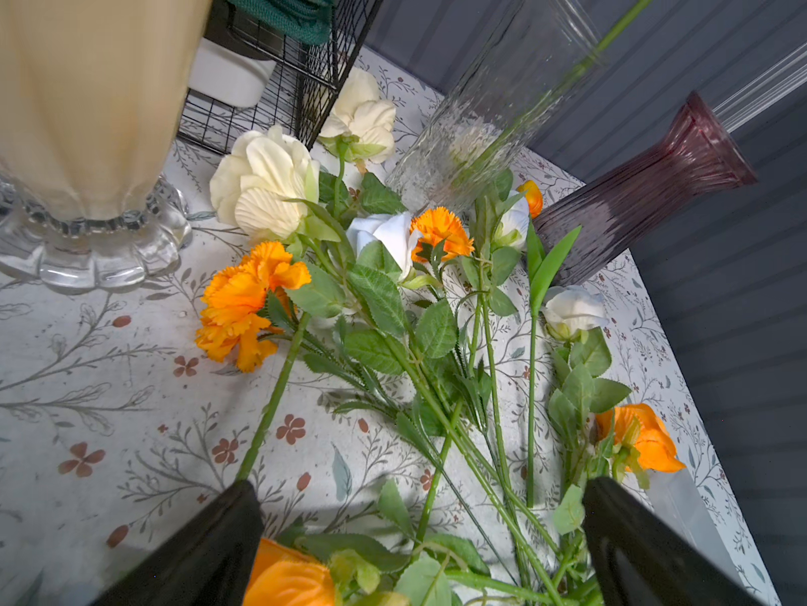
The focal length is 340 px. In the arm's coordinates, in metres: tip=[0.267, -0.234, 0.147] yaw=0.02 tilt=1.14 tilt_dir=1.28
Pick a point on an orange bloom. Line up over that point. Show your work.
Orange bloom: at (286, 577)
Going straight down, the gripper lands at: (288, 516)
Gap right in the image ≈ -0.010 m
Gap up in the image ≈ -0.022 m
Image right, in the arm's axes = (cos(yaw), sin(yaw)) = (cos(0.02), sin(0.02)) = (1.000, 0.020)
Image up, in the arm's axes = (-sin(yaw), cos(yaw)) = (-0.020, 1.000)
Move = gap right × image right + gap up × image up = -0.010 × (1.000, 0.020) + (-0.022) × (-0.020, 1.000) = (-0.010, -0.022) m
New position = tip + move = (0.267, -0.234) + (-0.010, -0.022) = (0.257, -0.256) m
Distance to move = √((-0.010)² + (-0.022)²) = 0.024 m
Lined up already (within 0.02 m)? 0.024 ≥ 0.02, so no
